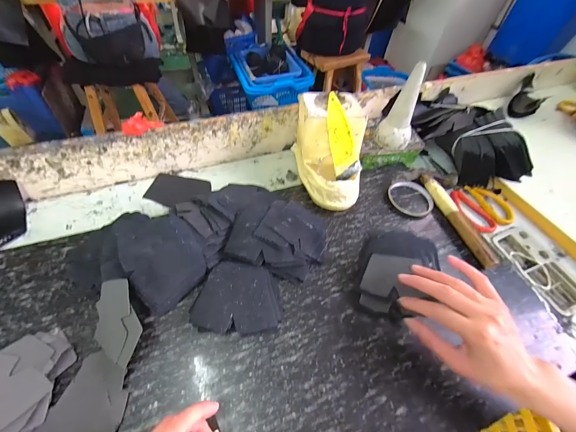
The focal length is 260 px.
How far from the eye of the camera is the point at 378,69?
1.95 m

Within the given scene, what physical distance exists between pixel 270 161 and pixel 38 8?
5.707 ft

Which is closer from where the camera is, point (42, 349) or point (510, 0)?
point (42, 349)

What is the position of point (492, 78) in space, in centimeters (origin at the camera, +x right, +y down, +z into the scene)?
(55.1, -37.2, 69.8)

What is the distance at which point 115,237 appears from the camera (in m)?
0.32

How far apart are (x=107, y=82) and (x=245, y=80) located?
65.4 centimetres

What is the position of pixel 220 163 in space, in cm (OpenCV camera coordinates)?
(-14.0, -10.7, 53.3)

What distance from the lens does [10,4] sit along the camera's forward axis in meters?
1.04

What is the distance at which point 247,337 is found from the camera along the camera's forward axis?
320 millimetres

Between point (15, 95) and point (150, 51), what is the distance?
31.86 inches

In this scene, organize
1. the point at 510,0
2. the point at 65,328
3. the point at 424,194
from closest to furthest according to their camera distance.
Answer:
the point at 65,328, the point at 424,194, the point at 510,0

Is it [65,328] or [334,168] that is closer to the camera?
[65,328]

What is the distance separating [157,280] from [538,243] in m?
0.63

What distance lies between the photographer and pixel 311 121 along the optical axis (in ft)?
1.39

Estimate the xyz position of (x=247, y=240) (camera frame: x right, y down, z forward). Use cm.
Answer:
(-5.6, 3.4, 35.9)

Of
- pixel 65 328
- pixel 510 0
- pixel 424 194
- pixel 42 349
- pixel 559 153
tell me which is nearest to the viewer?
pixel 42 349

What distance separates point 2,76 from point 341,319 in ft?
6.67

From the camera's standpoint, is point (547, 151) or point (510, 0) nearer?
point (547, 151)

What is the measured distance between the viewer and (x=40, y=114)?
1457 mm

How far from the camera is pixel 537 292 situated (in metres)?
0.41

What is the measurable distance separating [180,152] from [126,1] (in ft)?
3.45

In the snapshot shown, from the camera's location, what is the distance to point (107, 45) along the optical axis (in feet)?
3.59

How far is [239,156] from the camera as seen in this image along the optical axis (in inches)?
21.07
